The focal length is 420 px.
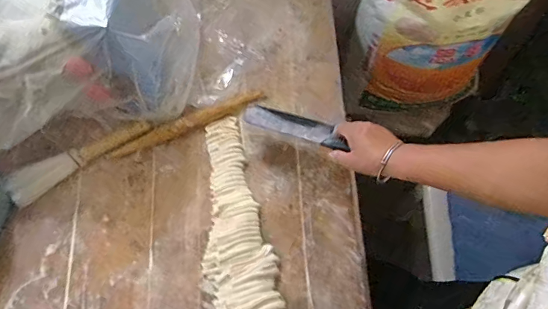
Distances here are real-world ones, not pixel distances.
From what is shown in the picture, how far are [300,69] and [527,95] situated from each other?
0.733 meters

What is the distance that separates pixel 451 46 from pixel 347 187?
415 millimetres

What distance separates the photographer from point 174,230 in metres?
0.705

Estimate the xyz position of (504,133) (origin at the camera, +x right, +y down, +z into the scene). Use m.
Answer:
(0.700, -0.065, 1.264)

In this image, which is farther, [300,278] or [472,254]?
[472,254]

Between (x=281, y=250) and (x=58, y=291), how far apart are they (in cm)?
36.7

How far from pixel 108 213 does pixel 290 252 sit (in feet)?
1.045

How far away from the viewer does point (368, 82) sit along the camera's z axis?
1.071m

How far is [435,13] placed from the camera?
32.45 inches

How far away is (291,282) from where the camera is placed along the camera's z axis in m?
0.674

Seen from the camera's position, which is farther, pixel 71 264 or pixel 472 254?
pixel 472 254

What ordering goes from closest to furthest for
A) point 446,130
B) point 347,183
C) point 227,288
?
point 227,288
point 347,183
point 446,130

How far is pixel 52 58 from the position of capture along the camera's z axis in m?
0.589

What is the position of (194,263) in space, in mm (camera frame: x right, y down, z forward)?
(-131, 179, 687)

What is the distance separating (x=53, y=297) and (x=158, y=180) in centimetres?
24.7

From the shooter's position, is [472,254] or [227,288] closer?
[227,288]

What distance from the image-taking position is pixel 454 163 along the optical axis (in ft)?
1.663

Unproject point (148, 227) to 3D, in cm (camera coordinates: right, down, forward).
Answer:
(-21.3, 12.3, 70.7)

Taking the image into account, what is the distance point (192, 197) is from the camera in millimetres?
726

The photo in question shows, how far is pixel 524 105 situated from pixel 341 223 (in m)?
0.805

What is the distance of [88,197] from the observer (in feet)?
2.357

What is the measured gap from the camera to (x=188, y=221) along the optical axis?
2.329 feet

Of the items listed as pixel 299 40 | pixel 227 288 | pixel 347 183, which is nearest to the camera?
pixel 227 288
